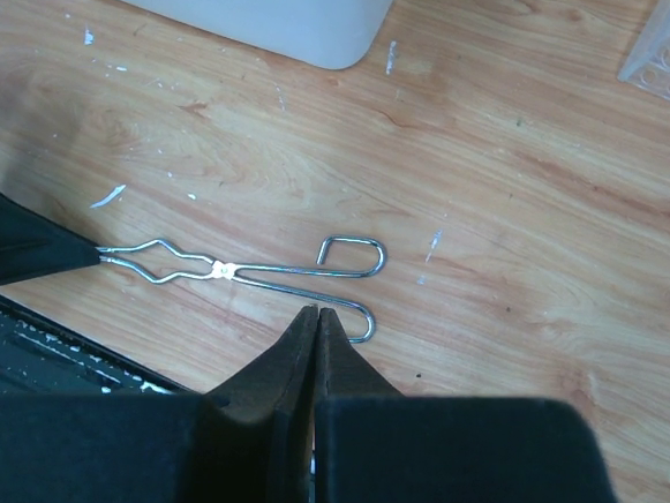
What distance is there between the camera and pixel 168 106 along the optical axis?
1.189 ft

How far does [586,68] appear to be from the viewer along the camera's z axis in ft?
1.060

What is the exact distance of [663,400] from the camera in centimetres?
30.1

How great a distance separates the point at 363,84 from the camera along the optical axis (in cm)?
34.3

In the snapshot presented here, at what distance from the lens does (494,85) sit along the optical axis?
0.331 meters

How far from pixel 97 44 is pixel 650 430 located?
515 mm

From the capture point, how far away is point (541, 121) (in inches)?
12.78

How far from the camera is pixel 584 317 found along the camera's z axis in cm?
31.1

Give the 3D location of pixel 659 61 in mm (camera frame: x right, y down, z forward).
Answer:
(226, -132, 310)

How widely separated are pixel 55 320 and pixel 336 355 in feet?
1.146

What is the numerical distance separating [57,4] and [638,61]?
0.456 meters

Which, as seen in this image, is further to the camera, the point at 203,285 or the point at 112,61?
the point at 112,61

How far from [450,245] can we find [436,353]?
79 mm

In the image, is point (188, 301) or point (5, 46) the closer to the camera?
point (188, 301)

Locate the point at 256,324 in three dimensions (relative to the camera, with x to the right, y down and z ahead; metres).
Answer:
(-0.060, 0.056, 0.341)

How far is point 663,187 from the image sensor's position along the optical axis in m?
0.311

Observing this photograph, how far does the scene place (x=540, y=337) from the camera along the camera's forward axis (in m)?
0.314

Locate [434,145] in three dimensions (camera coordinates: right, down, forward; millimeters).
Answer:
(74, -78, 333)

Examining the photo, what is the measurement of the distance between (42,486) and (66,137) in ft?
1.359

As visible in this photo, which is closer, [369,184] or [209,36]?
[369,184]

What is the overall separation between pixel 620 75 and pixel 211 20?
0.296 m
